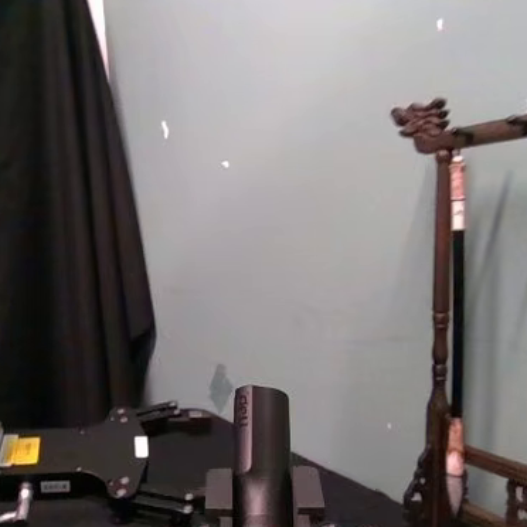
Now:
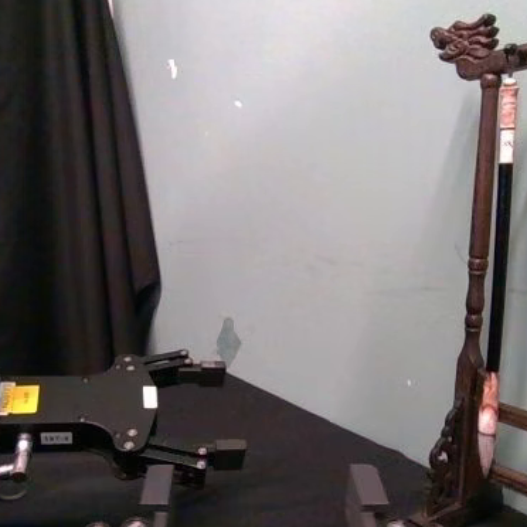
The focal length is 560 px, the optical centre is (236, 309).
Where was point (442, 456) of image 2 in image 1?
[416, 497]
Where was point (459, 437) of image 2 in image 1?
[431, 478]
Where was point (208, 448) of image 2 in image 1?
[195, 493]
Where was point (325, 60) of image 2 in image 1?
[303, 127]
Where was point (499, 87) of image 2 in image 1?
[450, 163]
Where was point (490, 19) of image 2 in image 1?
[441, 102]
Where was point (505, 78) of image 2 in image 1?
[454, 155]
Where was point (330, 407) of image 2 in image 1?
[317, 450]
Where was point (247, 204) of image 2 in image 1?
[235, 257]
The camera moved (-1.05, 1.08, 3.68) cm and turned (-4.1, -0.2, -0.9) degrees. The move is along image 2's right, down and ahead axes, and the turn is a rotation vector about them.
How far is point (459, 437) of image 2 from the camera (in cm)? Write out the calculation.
In image 1: (431, 478)
Lens distortion: small
With the camera's turn undone = (431, 478) rotated by (4.1, 0.2, 0.9) degrees = (427, 438)
Disparity in x = 427 - 459 = -32 px
Pixels from centre = 427 - 236 = 191 px
Depth = (focal length * move right - pixels from centre * move ahead) / disparity = (560 * (-1.05) - 191 * 3.68) / (-32) = (-588 - 702.88) / (-32) = -1290.88 / (-32) = 40.3 cm
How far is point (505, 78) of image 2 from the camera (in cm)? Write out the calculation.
In image 1: (454, 155)
Lens distortion: small
With the camera's turn undone = (454, 155) rotated by (4.1, 0.2, 0.9) degrees = (464, 114)
Disparity in x = 464 - 505 = -41 px
Pixels from centre = 464 - 236 = 228 px
Depth = (focal length * move right - pixels from centre * move ahead) / disparity = (560 * (-1.05) - 228 * 3.68) / (-41) = (-588 - 839.04) / (-41) = -1427.04 / (-41) = 34.8 cm
